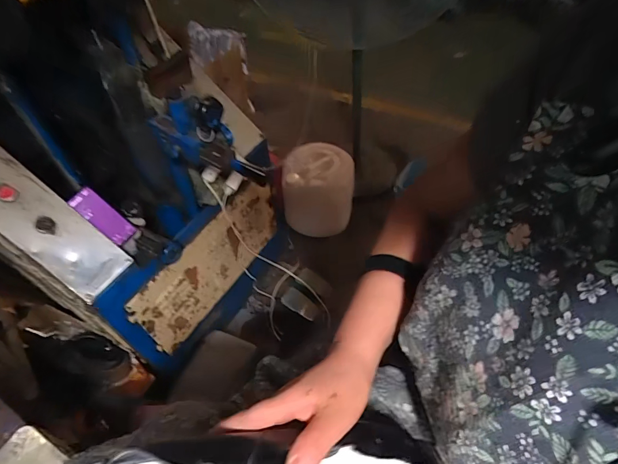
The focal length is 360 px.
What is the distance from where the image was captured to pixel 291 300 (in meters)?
1.357

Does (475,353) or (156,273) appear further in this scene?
(156,273)

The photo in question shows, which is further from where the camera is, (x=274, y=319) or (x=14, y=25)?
(x=274, y=319)

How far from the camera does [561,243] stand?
20.6 cm

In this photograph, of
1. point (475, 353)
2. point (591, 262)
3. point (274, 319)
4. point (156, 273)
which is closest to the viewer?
point (591, 262)

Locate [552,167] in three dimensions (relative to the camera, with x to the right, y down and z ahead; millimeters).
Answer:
(144, -38, 216)

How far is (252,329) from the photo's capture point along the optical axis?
57.04 inches

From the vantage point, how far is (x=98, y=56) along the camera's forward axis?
648mm

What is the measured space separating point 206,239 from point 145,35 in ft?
1.693

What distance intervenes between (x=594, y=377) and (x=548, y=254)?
6.8cm

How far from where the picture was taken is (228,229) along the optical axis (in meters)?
1.102

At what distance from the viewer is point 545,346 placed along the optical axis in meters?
0.200

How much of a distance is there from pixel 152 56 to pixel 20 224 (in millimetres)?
509

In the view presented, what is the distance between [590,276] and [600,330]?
1.04 inches

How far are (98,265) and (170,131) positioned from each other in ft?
1.117

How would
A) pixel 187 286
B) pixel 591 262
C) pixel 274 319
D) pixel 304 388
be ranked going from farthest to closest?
pixel 274 319 > pixel 187 286 > pixel 304 388 > pixel 591 262

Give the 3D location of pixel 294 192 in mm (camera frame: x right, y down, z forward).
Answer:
(-59, -158, 1463)

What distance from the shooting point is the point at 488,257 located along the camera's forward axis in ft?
0.834

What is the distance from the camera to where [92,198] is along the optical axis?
86.5cm

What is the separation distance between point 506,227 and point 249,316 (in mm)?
1305

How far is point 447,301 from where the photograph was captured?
0.934 feet

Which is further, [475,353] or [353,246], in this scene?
[353,246]

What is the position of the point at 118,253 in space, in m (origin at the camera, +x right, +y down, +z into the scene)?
(-0.430, 0.049, 0.825)
